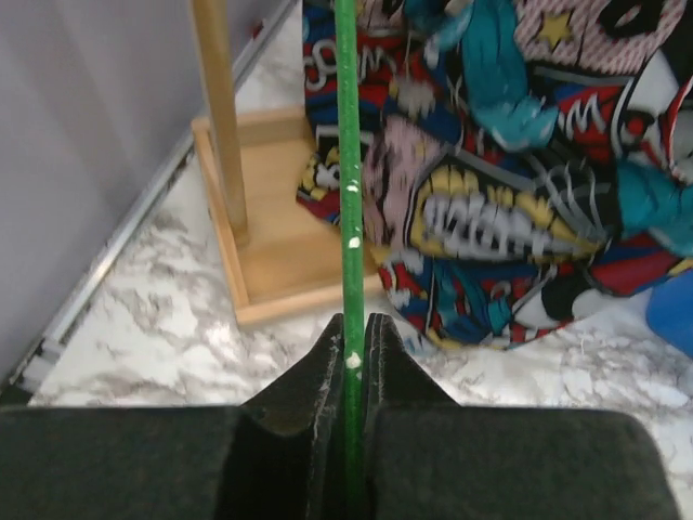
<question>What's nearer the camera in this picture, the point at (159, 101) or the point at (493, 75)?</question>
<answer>the point at (493, 75)</answer>
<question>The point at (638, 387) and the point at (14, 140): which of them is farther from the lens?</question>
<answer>the point at (638, 387)</answer>
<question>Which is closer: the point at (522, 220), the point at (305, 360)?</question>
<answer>the point at (305, 360)</answer>
